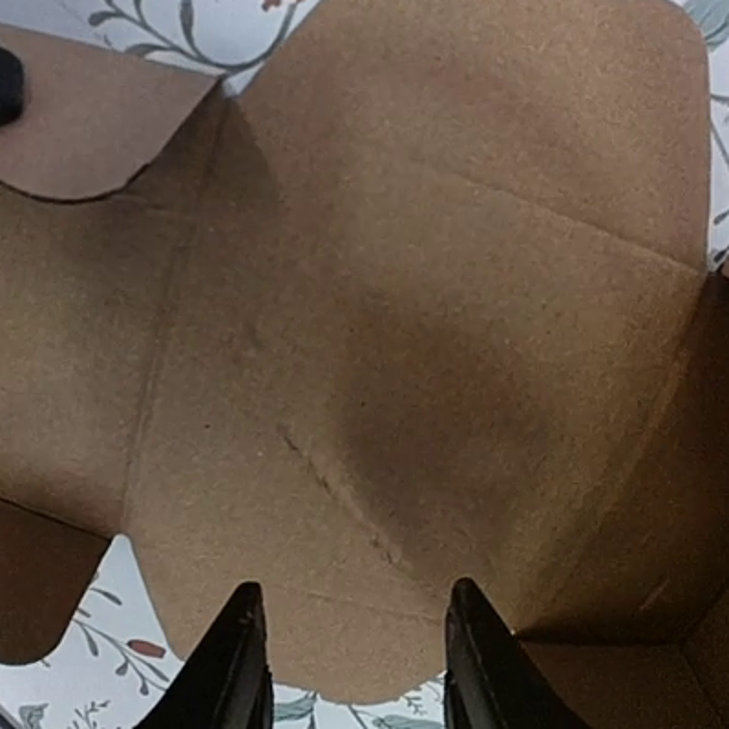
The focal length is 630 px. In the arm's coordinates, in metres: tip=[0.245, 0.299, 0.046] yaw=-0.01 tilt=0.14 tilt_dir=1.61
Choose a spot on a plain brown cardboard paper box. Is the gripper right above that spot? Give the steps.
Plain brown cardboard paper box: at (401, 337)
Spot straight below the gripper: (354, 484)
Offset right in the picture ≈ 0.010 m
Offset up in the picture ≈ 0.034 m
Picture right, in the arm's axes = (cos(yaw), sin(yaw)) = (cos(-0.01), sin(-0.01)) = (1.000, -0.010)
Picture up, in the arm's axes = (-sin(yaw), cos(yaw)) = (0.010, 1.000)
Move = offset right * picture right + offset up * picture up = 0.010 * (1.000, -0.010) + 0.034 * (0.010, 1.000) = (0.010, 0.034) m
Goal = tip + move = (0.245, 0.299) + (0.010, 0.034) = (0.255, 0.333) m
Length of the move = sqrt(0.010^2 + 0.034^2) = 0.035 m
Lined up (within 0.02 m)? 0.035 >= 0.02, so no
